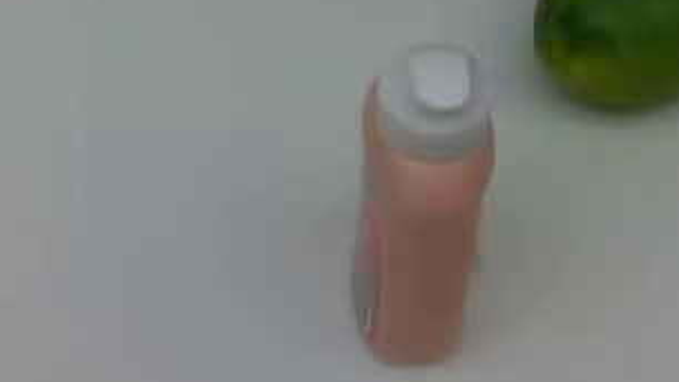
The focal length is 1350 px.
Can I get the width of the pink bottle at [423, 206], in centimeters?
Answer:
3.2 cm
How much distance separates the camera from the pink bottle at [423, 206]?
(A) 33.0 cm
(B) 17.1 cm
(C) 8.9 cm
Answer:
(A) 33.0 cm
